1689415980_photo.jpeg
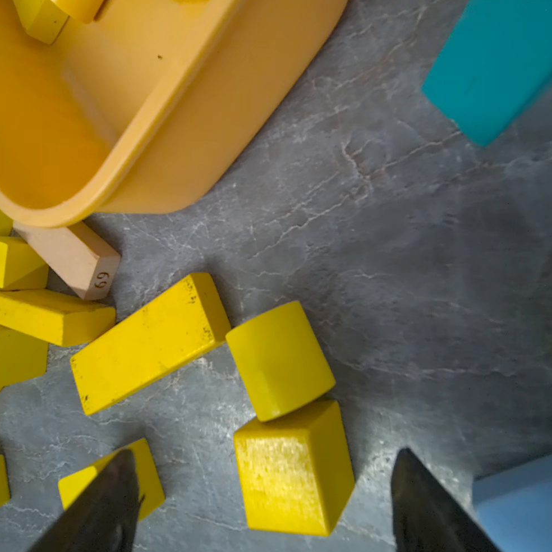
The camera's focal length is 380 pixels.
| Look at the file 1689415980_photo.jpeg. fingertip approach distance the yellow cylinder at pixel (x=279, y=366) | 3.5 cm |
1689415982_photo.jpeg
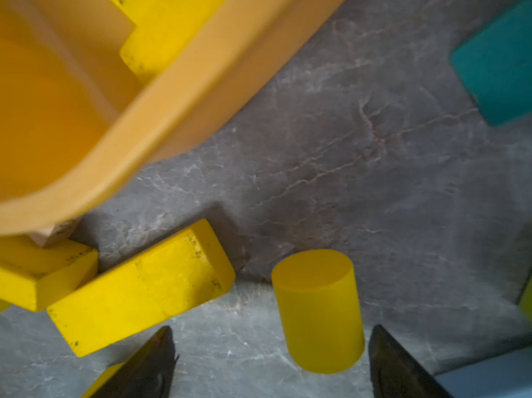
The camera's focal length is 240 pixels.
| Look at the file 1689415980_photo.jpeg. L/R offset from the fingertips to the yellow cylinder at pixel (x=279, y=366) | 0.6 cm to the right |
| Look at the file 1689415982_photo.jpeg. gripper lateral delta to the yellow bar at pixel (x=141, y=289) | 5.5 cm to the left |
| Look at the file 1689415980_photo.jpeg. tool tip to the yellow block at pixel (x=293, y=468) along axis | 1.6 cm |
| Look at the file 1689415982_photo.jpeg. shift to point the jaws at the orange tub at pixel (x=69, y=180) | 3.2 cm to the left, 7.3 cm up |
